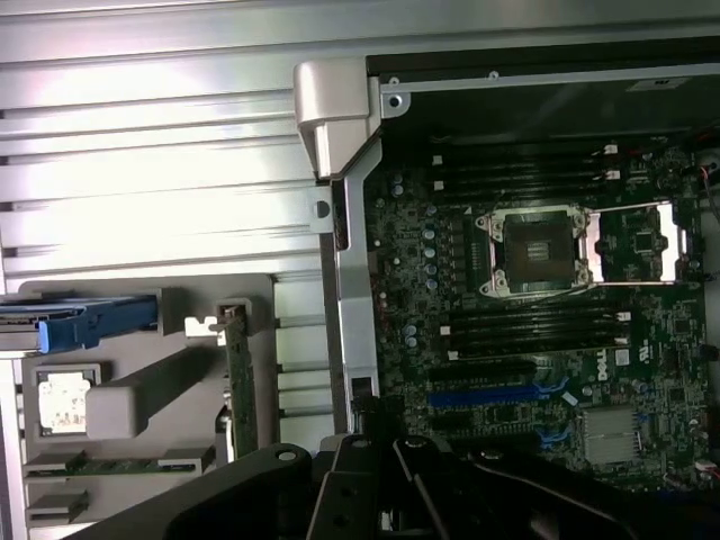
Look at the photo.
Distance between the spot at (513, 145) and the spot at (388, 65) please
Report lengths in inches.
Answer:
7.4 inches
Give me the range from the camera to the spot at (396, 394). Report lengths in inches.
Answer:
14.6 inches
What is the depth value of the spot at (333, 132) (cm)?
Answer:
22.0 centimeters
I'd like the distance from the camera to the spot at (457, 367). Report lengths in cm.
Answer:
37.1 centimeters
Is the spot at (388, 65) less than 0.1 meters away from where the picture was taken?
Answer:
No
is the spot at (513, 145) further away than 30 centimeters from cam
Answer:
Yes
